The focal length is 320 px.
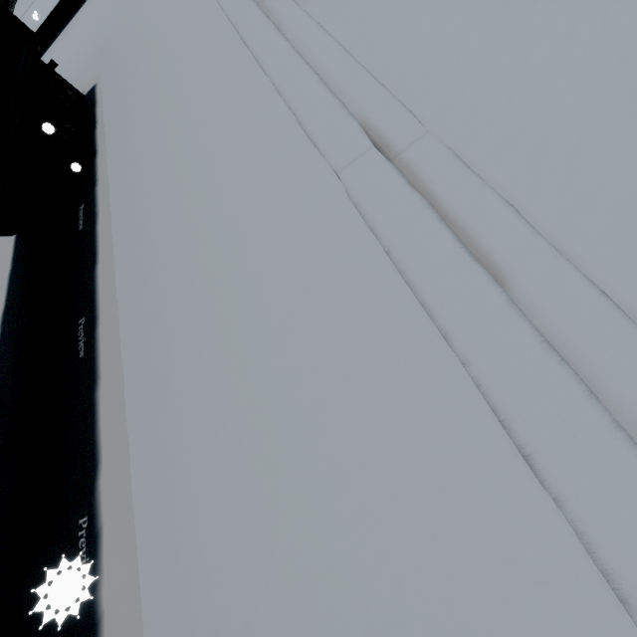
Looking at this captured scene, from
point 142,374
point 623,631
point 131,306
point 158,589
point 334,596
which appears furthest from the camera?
point 131,306

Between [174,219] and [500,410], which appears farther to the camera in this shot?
[174,219]

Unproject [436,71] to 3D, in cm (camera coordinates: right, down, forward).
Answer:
(97, -203, 261)

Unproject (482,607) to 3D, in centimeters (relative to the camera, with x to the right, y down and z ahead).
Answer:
(67, 118, 130)

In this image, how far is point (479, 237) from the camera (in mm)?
1963

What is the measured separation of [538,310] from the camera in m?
1.69

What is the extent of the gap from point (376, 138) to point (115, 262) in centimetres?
302

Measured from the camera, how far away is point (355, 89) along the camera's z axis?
9.45 ft

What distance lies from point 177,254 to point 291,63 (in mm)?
2146

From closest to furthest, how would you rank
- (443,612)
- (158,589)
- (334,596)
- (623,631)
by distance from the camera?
(623,631), (443,612), (334,596), (158,589)

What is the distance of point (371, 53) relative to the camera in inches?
120

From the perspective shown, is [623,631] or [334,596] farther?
[334,596]

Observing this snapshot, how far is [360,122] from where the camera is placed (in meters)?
2.71

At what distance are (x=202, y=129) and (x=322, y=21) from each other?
1.84 metres

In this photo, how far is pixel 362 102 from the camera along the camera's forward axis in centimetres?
279

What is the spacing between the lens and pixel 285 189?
2.64 m

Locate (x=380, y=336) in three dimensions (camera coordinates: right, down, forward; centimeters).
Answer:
(36, 11, 186)

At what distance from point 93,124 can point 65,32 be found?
8.23m

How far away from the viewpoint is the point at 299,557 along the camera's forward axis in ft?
5.59

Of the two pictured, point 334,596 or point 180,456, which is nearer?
point 334,596

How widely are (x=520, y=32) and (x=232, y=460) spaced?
12.1 ft

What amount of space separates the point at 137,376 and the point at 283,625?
82.7 inches

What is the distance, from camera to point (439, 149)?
2.28 meters
